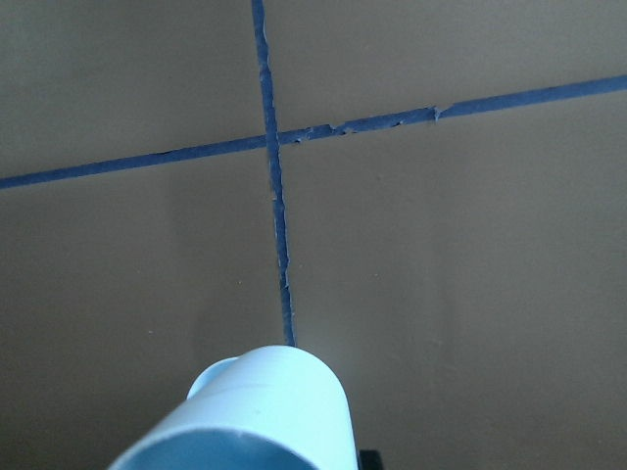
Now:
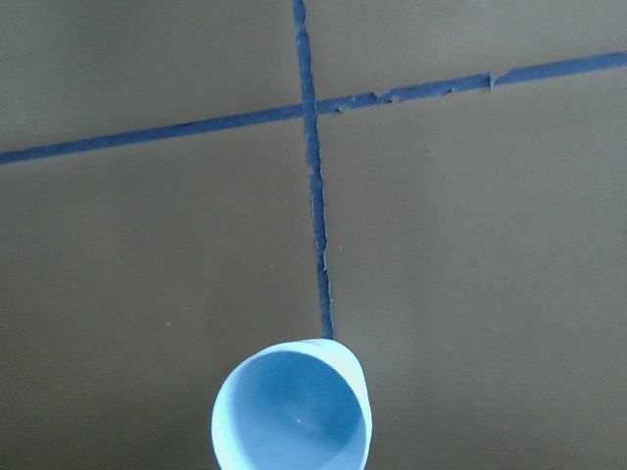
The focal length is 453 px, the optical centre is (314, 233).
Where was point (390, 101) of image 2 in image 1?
[344, 133]
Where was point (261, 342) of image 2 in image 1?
[232, 348]
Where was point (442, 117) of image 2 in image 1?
[391, 147]
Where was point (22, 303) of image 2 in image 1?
[25, 312]
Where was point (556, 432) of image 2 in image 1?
[490, 434]
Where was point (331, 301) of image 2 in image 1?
[292, 314]
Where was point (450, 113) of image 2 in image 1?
[398, 143]
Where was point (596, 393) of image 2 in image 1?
[525, 400]
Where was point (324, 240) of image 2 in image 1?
[286, 259]
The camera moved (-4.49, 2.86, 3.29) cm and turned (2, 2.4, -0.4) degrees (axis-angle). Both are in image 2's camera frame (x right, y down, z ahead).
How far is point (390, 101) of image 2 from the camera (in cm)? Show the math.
Match in image 1: (344, 133)
Lens distortion: small
With the camera's turn undone = (344, 133) rotated by (-2, -2.4, 0.4) degrees = (325, 150)
Shift in x = 325 - 390 = -65 px
Pixels from centre = 325 - 314 = 11 px
Depth = (focal length · move right - pixels from centre · move ahead) / shift = (453 · (-4.49) - 11 · 3.29) / (-65) = (-2033.97 - 36.19) / (-65) = -2070.16 / (-65) = 31.8 cm
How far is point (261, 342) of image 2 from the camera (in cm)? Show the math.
Match in image 1: (232, 348)
Lens distortion: small
With the camera's turn undone = (232, 348) rotated by (-2, -2.4, 0.4) degrees = (210, 365)
Shift in x = 210 - 261 = -51 px
Pixels from centre = 210 - 314 = -104 px
Depth = (focal length · move right - pixels from centre · move ahead) / shift = (453 · (-4.49) - (-104) · 3.29) / (-51) = (-2033.97 - (-342.16)) / (-51) = -1691.81 / (-51) = 33.2 cm
